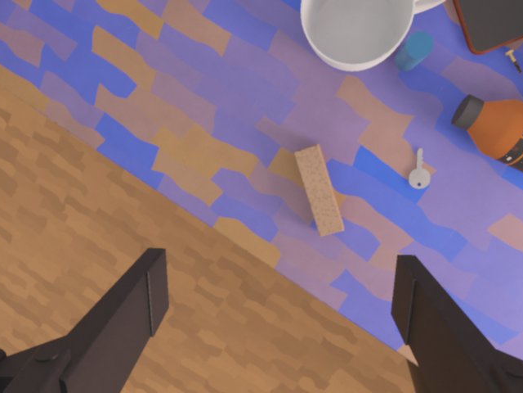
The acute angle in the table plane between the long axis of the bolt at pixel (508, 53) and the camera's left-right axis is 57 deg.
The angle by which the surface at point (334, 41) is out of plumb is 90 deg.
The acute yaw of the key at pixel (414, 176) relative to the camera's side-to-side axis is 82 deg.
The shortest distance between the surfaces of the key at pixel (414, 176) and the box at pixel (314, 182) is 7.6 cm.
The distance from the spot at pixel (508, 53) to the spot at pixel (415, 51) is 11.5 cm.
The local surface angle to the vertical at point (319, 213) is 90 deg.
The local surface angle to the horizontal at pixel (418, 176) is 0 deg.
